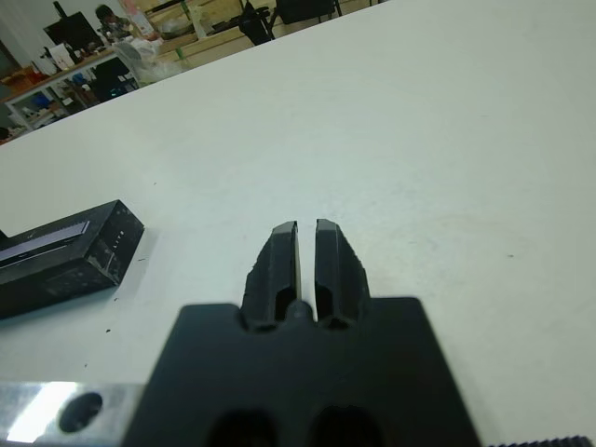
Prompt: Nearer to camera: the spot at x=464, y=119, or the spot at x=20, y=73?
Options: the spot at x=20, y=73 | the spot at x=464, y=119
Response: the spot at x=464, y=119

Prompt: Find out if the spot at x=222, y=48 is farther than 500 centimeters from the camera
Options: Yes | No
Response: No

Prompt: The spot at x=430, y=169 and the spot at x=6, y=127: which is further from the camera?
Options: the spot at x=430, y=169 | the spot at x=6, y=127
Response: the spot at x=6, y=127

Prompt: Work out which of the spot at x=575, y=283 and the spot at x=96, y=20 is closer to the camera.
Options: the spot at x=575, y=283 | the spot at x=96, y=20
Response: the spot at x=575, y=283

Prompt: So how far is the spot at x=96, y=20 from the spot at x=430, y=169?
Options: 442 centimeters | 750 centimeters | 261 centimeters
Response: 442 centimeters

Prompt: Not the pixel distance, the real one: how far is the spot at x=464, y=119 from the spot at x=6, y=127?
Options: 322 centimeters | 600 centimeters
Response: 600 centimeters

